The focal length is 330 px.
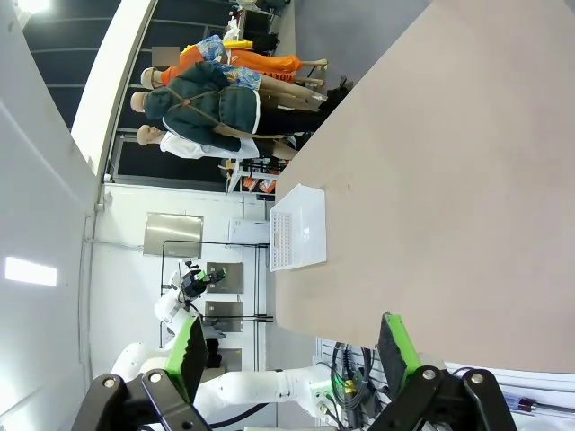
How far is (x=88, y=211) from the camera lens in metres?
3.36

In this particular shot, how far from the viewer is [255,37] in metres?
4.88

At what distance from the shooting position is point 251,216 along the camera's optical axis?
4350 mm

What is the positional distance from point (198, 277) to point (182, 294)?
9.8 cm

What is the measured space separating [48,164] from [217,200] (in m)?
2.36

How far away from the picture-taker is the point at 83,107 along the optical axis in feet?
10.89

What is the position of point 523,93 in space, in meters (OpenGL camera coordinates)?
(0.291, 0.167, -0.309)

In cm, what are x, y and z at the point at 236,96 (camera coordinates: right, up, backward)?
(-35.4, 87.5, -205.2)

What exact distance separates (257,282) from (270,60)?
106.27 inches

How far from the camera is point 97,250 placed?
3597mm

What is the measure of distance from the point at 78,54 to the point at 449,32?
4.60 metres

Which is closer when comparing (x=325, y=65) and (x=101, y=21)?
(x=325, y=65)

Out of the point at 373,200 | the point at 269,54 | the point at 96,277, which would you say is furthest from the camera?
the point at 269,54

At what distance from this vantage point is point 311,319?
0.90 metres

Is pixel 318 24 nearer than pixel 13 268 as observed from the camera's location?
No

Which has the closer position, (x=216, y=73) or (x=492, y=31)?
(x=492, y=31)

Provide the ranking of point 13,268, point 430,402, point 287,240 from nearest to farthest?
point 430,402, point 287,240, point 13,268

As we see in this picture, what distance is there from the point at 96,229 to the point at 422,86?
13.539ft

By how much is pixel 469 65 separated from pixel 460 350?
417 millimetres

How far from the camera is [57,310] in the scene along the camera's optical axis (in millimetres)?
2517

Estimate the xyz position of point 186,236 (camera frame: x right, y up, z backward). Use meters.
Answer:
(-1.313, -0.118, -4.024)

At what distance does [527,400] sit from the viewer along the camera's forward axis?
36.1cm

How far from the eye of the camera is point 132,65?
3907mm
